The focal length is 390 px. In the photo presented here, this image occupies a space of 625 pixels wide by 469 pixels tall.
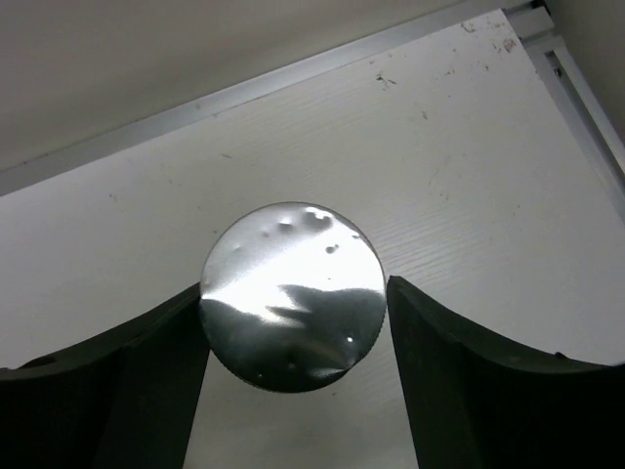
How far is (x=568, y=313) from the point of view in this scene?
25.8 centimetres

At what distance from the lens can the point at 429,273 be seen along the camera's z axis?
26.6 cm

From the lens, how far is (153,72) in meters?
0.27

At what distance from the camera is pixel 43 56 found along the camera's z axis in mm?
226

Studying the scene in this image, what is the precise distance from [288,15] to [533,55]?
0.20 metres

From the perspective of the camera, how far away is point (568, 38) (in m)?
0.31

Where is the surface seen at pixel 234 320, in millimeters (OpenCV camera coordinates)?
(-23, 24, 110)

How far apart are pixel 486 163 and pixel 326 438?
0.22m

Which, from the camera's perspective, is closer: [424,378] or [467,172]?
[424,378]

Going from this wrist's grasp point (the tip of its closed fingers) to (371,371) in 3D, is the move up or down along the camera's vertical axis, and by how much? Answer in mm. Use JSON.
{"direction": "down", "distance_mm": 69}

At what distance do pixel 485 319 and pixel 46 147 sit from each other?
35.0cm

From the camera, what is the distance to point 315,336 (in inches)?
4.26

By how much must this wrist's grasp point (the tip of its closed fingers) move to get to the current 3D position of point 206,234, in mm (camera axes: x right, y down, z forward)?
(-72, -22, 126)

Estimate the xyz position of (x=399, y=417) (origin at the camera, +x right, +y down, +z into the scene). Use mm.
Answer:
(55, 116, 247)

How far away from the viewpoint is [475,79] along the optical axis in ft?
0.97

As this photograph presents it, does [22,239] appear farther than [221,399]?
Yes

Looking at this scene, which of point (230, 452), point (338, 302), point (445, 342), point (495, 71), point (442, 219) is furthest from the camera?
point (495, 71)

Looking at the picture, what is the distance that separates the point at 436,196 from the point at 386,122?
68 millimetres

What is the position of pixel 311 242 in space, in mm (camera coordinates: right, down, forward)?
(-1, 1, 114)

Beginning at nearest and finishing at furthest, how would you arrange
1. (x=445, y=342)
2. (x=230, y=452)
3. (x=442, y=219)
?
(x=445, y=342)
(x=230, y=452)
(x=442, y=219)

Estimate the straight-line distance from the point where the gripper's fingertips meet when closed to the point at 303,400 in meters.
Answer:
0.13

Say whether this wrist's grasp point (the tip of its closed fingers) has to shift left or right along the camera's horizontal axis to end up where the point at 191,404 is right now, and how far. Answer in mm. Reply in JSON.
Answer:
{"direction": "left", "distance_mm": 33}

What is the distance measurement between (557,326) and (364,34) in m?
0.26

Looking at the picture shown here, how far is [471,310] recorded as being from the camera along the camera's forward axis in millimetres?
260

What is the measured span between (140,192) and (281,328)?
219mm

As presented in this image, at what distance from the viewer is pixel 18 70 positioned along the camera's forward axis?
0.23 meters
